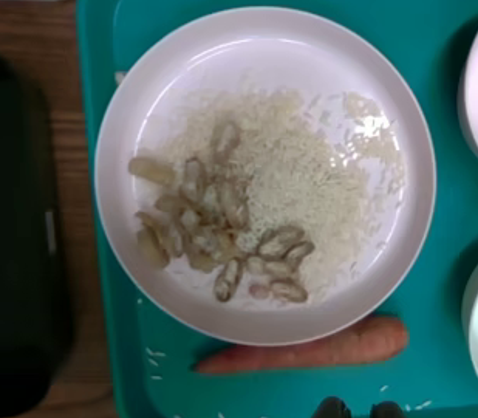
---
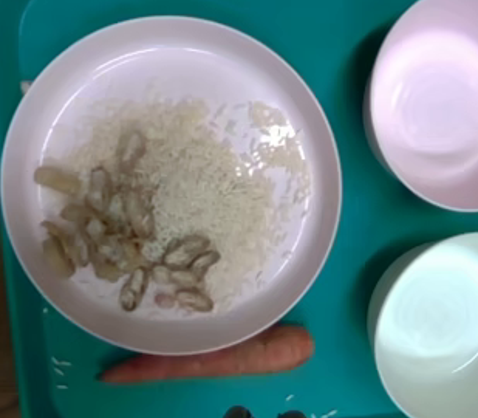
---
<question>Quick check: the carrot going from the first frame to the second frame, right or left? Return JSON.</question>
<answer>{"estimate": "left"}</answer>
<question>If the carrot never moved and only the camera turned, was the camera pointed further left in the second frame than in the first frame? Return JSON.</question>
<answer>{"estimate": "no"}</answer>
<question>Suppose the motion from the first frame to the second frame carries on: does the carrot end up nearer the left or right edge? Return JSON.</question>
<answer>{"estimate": "left"}</answer>
